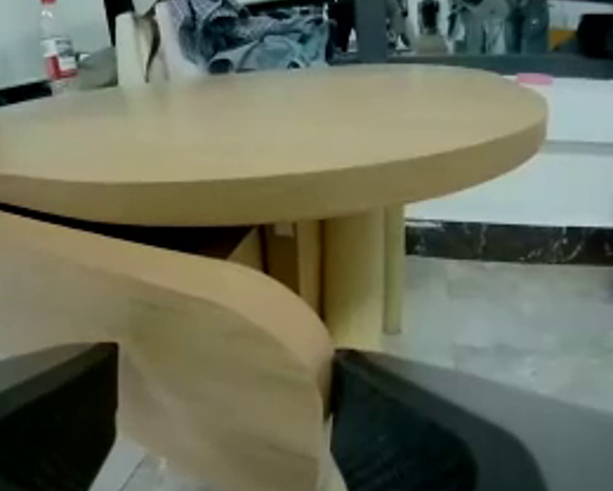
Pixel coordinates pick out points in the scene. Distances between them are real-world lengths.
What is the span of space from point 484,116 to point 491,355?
553 mm

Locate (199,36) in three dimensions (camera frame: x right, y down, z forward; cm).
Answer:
(-21.5, -44.3, 63.8)

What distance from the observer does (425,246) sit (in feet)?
2.81

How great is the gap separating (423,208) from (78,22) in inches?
49.36

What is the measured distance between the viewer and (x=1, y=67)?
106.7 cm

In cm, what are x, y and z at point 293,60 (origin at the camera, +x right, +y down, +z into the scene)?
(-1.5, -40.7, 71.7)

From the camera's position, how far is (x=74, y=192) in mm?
103

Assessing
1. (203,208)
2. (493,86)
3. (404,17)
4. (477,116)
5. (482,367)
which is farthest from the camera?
(404,17)

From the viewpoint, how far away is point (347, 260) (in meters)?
0.18

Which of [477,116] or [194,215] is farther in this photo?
[477,116]

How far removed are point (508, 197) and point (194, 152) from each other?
0.78 meters

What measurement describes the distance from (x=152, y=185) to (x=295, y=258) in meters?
0.07

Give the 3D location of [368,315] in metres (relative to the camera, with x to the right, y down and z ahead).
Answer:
(0.034, 0.038, 0.200)

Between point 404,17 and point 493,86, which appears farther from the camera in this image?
point 404,17

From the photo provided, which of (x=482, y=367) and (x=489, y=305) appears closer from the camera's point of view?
(x=482, y=367)

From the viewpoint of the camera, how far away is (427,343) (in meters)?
0.63

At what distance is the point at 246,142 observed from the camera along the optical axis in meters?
0.13

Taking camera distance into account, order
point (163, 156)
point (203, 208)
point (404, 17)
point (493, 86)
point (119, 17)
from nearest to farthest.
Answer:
point (203, 208), point (163, 156), point (493, 86), point (119, 17), point (404, 17)

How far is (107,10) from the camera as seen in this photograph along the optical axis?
0.86 metres

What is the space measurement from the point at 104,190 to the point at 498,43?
3.851ft

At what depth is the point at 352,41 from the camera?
89.1 cm

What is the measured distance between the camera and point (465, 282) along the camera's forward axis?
0.77 meters

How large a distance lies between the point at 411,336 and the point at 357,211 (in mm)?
592
